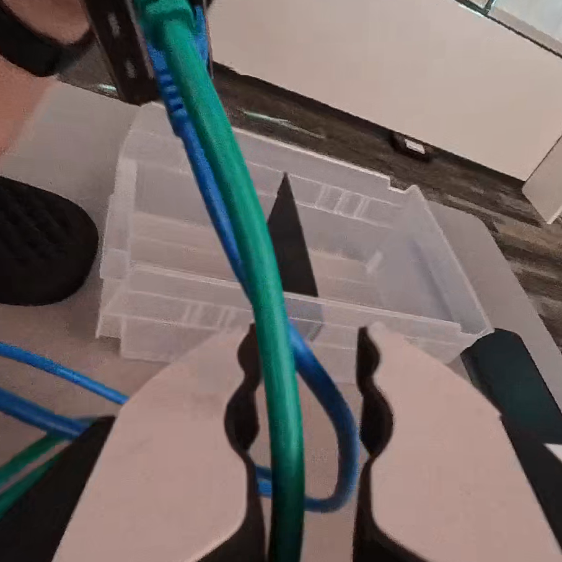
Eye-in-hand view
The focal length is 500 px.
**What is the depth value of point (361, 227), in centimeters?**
Around 56.1 cm.

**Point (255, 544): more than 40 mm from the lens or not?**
Yep.

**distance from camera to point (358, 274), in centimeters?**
Around 56.8 cm.

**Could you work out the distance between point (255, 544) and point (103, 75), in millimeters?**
Around 2565 mm.

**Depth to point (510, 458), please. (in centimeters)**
Around 7.8 cm.

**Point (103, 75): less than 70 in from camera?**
Nope.

